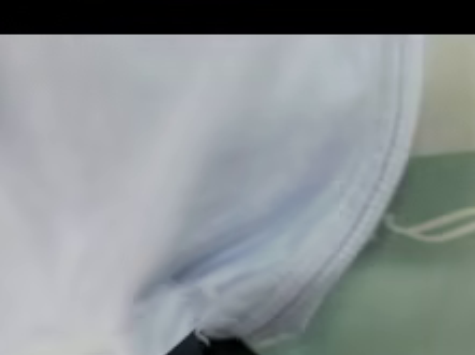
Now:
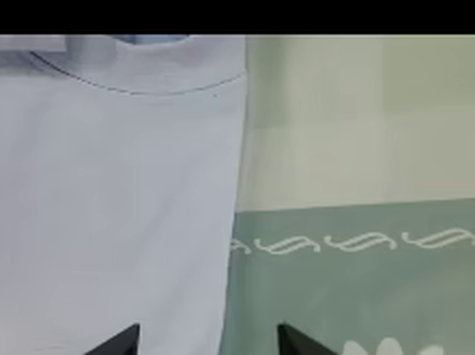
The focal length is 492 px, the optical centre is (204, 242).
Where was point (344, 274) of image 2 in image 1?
out of view
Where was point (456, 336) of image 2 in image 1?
out of view
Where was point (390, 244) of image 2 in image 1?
out of view
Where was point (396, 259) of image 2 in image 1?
out of view
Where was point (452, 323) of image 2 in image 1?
out of view
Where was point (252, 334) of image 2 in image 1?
out of view
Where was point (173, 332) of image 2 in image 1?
out of view
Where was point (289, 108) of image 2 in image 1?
out of view
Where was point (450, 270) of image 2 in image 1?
out of view
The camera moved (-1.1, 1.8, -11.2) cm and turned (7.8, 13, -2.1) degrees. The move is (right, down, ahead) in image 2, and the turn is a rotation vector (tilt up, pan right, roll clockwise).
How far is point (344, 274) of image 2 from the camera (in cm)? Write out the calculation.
Match in image 1: out of view, so can't triangulate
Estimated depth ≈ 25.4 cm
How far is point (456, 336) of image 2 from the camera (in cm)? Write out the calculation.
Match in image 1: out of view, so can't triangulate
Estimated depth ≈ 25.0 cm
